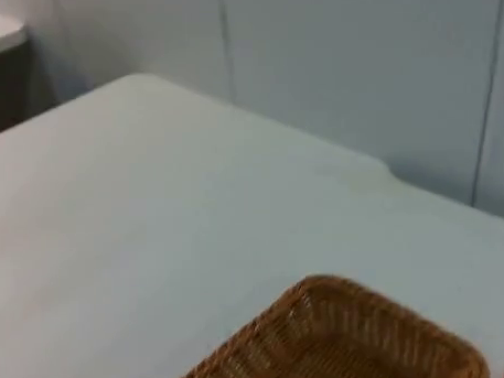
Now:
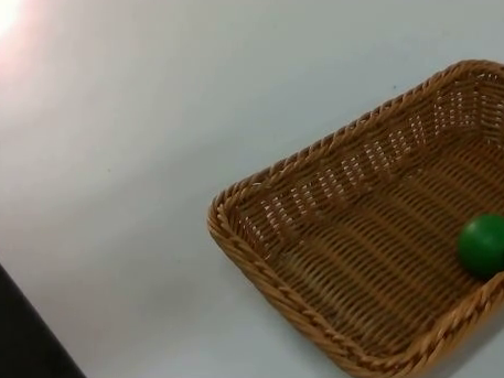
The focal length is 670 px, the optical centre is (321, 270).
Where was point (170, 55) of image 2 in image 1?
[29, 281]
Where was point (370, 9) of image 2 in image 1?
[223, 212]
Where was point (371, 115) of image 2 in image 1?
[229, 343]
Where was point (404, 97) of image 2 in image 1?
[257, 321]
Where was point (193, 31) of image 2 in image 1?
[52, 251]
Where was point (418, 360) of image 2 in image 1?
out of view
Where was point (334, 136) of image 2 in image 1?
[195, 371]
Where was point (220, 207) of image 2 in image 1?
out of view
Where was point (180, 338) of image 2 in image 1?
out of view
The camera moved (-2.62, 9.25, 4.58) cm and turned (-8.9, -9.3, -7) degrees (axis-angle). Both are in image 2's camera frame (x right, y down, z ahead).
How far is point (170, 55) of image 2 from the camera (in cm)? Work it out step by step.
Match in image 1: (29, 281)
Lens distortion: small
With the camera's turn undone = (29, 281) rotated by (8.9, 9.3, 7) degrees = (155, 151)
Disparity in y = 151 - 55 = 96 px
Pixels from centre = 151 - 270 = -119 px
Depth = (focal length × move down - pixels from centre × move ahead) / disparity = (670 × 9.25 - (-119) × 4.58) / 96 = (6197.5 - (-545.02)) / 96 = 6742.52 / 96 = 70.2 cm
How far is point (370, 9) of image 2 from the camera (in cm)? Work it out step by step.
Match in image 1: (223, 212)
Lens distortion: small
With the camera's turn undone = (223, 212) rotated by (8.9, 9.3, 7) degrees = (346, 101)
Disparity in y = 101 - 9 = 92 px
Pixels from centre = 101 - 270 = -169 px
Depth = (focal length × move down - pixels from centre × move ahead) / disparity = (670 × 9.25 - (-169) × 4.58) / 92 = (6197.5 - (-774.02)) / 92 = 6971.52 / 92 = 75.8 cm
